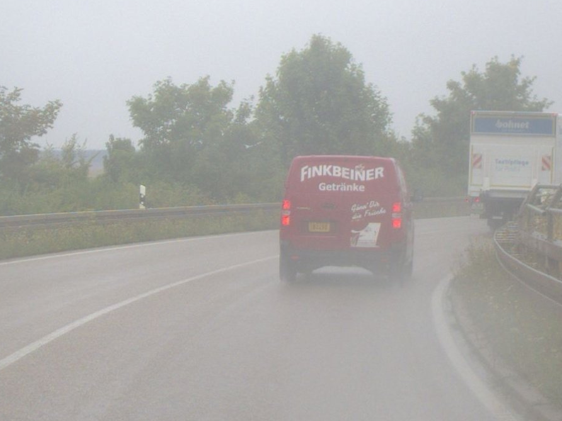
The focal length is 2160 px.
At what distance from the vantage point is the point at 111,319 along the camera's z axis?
23.0 m

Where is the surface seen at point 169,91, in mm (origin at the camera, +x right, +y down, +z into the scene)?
(-3550, -3752, 68409)

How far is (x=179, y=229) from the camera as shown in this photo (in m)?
50.8

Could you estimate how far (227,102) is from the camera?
225ft

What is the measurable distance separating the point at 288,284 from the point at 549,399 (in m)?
15.8

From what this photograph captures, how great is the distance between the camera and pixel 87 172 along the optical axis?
65.3 metres

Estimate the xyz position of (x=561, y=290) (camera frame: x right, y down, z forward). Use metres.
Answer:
(2.65, 0.75, 20.60)

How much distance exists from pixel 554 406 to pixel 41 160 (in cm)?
3824

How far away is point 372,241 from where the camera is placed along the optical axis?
30954mm

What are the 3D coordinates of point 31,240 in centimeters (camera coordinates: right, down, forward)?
(-453, 54, 3912)

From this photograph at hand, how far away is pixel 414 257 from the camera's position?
102ft

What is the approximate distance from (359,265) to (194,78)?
38.9 m

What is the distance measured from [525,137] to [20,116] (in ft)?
57.6

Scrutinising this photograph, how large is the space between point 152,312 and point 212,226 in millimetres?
29373

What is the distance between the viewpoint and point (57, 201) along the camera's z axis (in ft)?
172

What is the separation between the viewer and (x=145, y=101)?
6926cm

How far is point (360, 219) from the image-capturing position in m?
30.9
